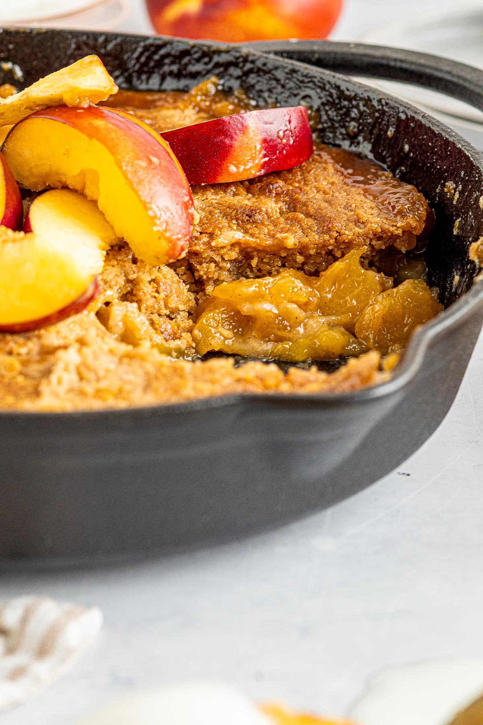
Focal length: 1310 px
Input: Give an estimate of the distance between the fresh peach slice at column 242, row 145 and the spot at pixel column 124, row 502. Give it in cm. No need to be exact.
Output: 21 cm
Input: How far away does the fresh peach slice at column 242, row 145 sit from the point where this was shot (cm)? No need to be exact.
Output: 58 cm
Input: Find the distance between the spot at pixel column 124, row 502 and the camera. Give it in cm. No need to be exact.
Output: 43 cm
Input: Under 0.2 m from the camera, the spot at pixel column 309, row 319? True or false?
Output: false
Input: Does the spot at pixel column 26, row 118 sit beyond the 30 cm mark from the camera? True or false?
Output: true
